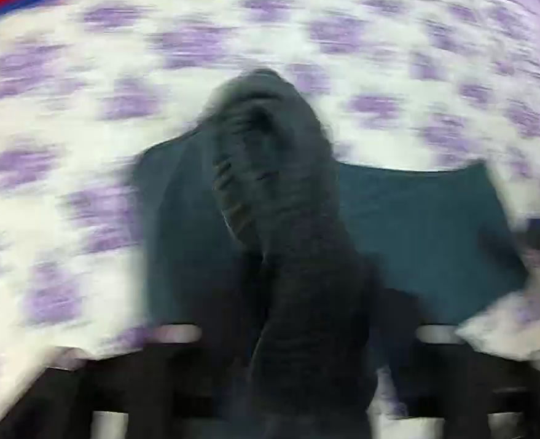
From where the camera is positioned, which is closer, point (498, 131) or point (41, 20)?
point (41, 20)

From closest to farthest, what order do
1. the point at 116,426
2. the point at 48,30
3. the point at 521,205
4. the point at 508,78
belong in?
the point at 116,426, the point at 48,30, the point at 521,205, the point at 508,78

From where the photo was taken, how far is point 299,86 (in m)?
0.32

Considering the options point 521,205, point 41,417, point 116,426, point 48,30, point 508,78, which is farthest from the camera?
point 508,78

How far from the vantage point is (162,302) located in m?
0.24

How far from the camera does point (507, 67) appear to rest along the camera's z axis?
17.19 inches

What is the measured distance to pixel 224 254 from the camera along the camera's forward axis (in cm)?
24.9

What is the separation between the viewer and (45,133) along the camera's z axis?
0.25 m

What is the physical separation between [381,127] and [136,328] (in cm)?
26.9

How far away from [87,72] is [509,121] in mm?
476

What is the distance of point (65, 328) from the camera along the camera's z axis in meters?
0.22

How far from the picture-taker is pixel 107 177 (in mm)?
259

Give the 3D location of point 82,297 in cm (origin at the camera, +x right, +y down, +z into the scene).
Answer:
(-12.8, 5.6, 23.3)

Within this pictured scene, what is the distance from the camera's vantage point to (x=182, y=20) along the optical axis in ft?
1.03

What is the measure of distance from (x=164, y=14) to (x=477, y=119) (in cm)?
35.9

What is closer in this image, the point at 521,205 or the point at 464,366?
the point at 464,366

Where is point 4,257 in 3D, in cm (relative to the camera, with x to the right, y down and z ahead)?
(-19.2, 3.4, 22.3)

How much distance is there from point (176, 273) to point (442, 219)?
0.23m

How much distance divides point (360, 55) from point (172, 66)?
195 mm

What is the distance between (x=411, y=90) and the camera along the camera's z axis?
362mm

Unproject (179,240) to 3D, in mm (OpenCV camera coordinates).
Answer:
(-61, 15, 249)

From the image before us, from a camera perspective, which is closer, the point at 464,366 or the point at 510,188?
the point at 464,366

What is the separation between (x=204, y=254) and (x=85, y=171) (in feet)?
0.36
